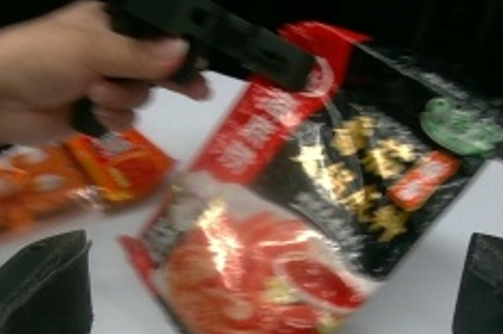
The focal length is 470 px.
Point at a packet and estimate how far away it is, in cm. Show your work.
Pixel: (333, 167)
Edge pixels: (180, 328), (418, 61)
Span in the image = √((418 - 180)² + (328 - 61)²) = 358 px
Actual span ≈ 20.6 cm
Depth = focal length × actual span / span in the image = 470 × 20.6 / 358 = 27.0 cm
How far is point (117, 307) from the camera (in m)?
0.337
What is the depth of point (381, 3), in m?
1.413
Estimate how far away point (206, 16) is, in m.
0.247
